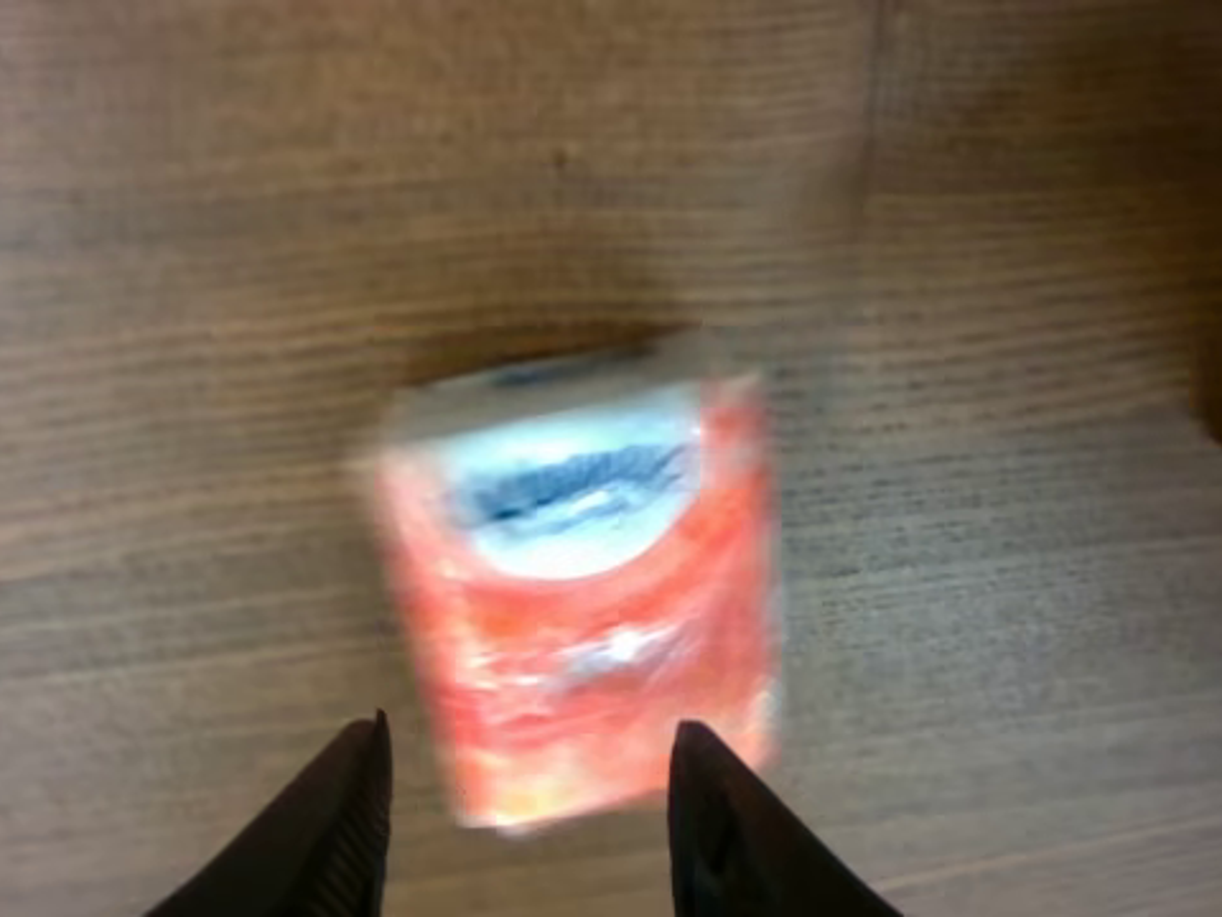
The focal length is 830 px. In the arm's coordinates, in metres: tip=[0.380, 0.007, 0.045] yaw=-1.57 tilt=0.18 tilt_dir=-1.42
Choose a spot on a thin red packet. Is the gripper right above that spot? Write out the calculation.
Thin red packet: at (574, 467)
Where the gripper would land: (490, 605)
Offset right in the picture ≈ 0.012 m
Offset up in the picture ≈ 0.022 m
Picture right, in the arm's axes = (cos(yaw), sin(yaw)) = (cos(-1.57), sin(-1.57)) = (0.001, -1.000)
Picture up, in the arm's axes = (-sin(yaw), cos(yaw)) = (1.000, 0.001)
Move = offset right × picture right + offset up × picture up = 0.012 × (0.001, -1.000) + 0.022 × (1.000, 0.001) = (0.022, -0.012) m
Target = tip + move = (0.380, 0.007) + (0.022, -0.012) = (0.402, -0.005) m
Length of the move = √(0.022² + (-0.012)²) = 0.025 m
Lined up (within 0.02 m)? 0.025 ≥ 0.02, so no
